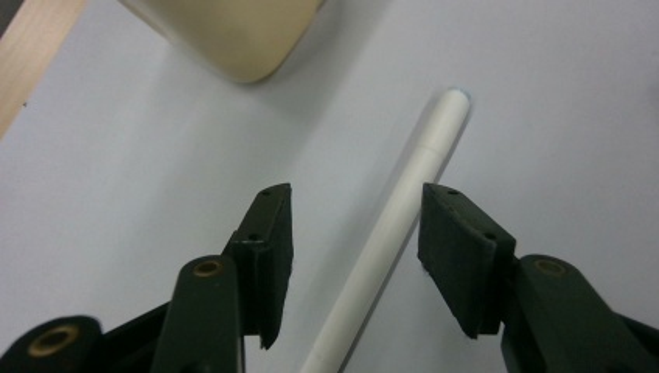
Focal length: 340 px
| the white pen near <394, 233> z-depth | 14.0 cm. |
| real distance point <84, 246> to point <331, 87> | 15.7 cm. |
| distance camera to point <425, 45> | 15.8 cm. |
